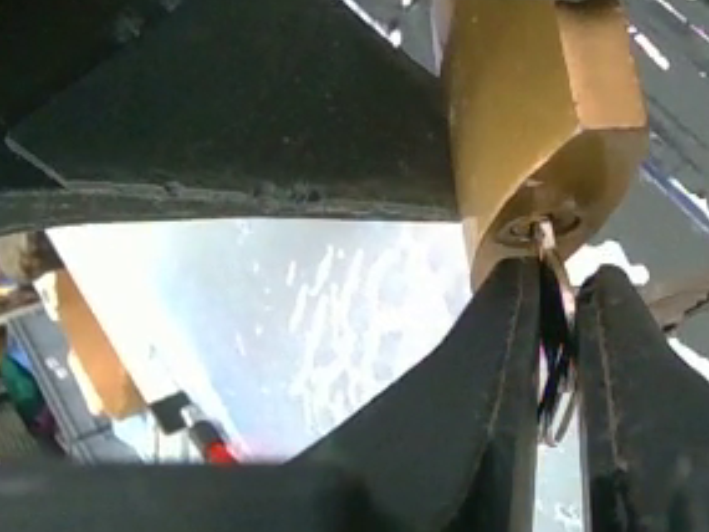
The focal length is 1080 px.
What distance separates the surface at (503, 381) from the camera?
101 millimeters.
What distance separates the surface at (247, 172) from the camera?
164 millimeters.
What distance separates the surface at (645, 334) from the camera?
106 millimeters.
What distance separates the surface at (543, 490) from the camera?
434 millimeters.
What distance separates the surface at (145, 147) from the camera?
163 millimeters.
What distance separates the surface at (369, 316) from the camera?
526 millimeters.
